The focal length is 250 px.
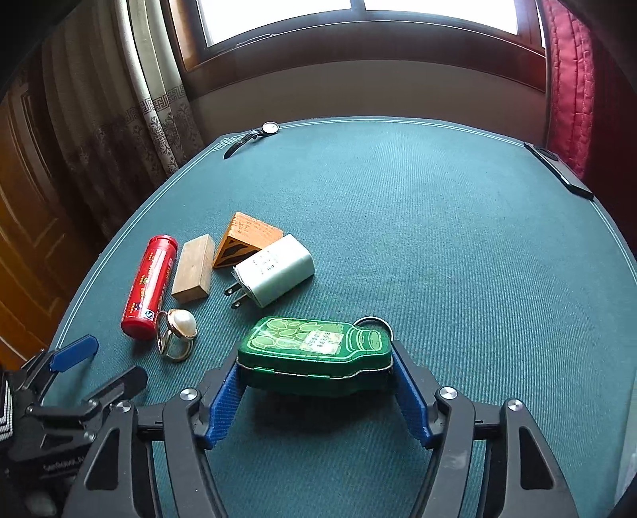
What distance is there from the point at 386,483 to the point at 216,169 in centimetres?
40.9

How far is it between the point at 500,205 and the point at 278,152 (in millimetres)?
288

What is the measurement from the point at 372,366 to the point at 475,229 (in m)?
0.147

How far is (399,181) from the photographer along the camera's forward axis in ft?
0.717

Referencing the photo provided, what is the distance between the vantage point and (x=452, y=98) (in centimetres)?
39.6

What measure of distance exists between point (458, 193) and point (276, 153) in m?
0.245

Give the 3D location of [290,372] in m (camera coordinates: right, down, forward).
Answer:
(-0.012, 0.037, 0.093)

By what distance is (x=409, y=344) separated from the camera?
0.123 metres

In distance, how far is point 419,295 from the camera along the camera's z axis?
0.141 m

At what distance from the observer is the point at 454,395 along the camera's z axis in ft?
0.227

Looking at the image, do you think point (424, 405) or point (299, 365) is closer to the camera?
point (424, 405)

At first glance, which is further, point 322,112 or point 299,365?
point 322,112

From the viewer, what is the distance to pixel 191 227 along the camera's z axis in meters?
0.231

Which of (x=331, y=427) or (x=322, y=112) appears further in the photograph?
(x=322, y=112)

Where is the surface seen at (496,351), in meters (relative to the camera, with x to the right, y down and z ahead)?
(0.100, 0.040, 0.109)

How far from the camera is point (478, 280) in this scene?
0.139 meters

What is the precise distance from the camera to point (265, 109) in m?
0.553
